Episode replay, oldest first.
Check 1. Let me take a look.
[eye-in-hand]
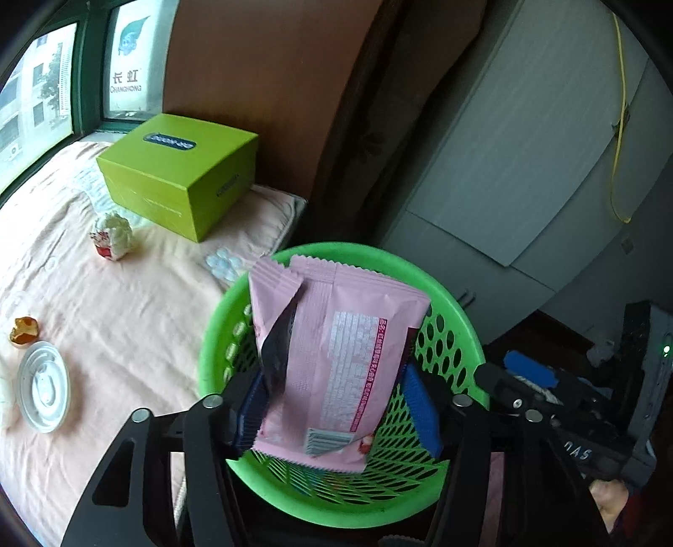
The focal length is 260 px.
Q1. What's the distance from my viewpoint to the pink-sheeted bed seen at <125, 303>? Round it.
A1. The pink-sheeted bed seen at <125, 303> sits about 8 inches away.

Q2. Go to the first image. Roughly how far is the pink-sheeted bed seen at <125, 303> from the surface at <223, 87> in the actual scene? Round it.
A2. The distance is about 12 inches.

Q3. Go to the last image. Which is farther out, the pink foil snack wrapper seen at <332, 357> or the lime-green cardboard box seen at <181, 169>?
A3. The lime-green cardboard box is more distant.

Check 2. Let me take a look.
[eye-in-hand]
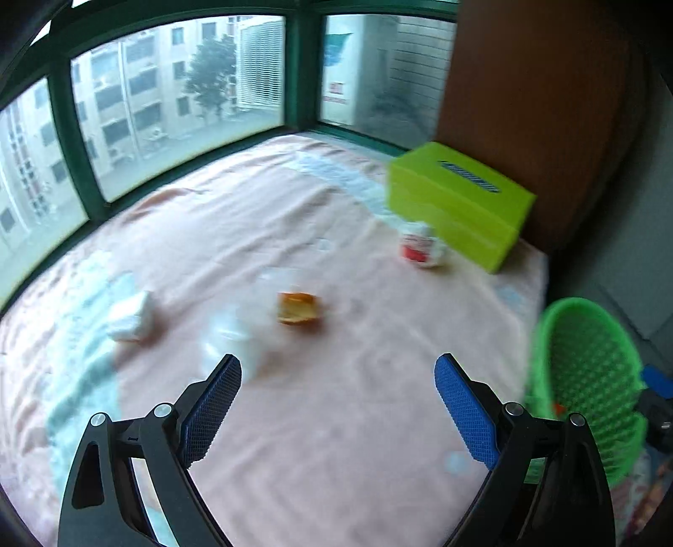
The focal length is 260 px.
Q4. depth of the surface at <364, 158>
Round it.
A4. About 22 inches.

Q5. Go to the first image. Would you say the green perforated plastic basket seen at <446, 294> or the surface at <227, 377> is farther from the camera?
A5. My answer is the green perforated plastic basket seen at <446, 294>.

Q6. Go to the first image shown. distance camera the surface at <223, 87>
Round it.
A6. Maybe 10 inches.

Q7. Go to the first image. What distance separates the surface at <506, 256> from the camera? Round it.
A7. I'd say 25 inches.

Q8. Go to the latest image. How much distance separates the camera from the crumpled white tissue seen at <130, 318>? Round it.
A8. 9 inches or so.

